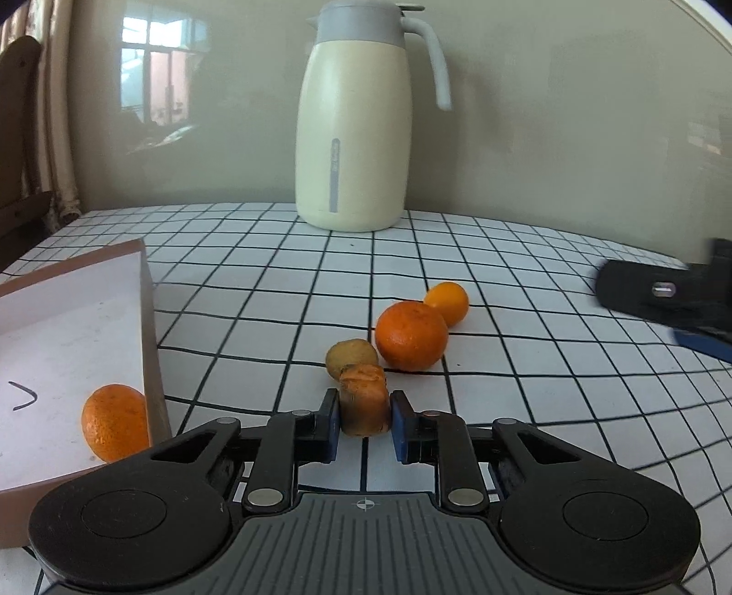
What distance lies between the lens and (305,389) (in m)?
0.18

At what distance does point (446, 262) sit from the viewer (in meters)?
0.33

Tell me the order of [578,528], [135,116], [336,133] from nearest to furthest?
[578,528]
[336,133]
[135,116]

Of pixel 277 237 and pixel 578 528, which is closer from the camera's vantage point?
pixel 578 528

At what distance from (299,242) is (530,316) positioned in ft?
0.78

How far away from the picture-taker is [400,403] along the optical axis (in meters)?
0.12

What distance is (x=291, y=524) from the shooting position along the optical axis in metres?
0.05

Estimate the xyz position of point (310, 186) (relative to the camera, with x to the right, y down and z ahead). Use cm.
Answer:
(-5.9, -14.1, 35.1)

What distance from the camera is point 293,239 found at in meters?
0.35

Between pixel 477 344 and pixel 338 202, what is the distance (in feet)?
0.71

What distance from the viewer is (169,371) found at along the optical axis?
0.18 m

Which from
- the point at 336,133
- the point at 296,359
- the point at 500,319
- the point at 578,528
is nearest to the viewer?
the point at 578,528

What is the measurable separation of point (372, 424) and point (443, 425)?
47 mm

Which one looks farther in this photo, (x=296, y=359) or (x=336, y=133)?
(x=336, y=133)

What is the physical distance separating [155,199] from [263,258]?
34.9 cm

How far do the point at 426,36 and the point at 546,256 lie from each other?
11.45 inches

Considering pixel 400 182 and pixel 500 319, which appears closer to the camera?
pixel 500 319

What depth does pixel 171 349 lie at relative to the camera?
20.0 centimetres

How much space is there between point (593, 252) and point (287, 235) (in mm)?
416

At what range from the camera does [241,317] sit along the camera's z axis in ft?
0.77

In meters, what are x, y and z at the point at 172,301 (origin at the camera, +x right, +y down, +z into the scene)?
(-0.155, -0.012, 0.244)

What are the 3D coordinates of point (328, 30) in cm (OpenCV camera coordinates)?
(-3.9, -30.0, 26.3)

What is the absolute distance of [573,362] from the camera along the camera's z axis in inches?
8.41
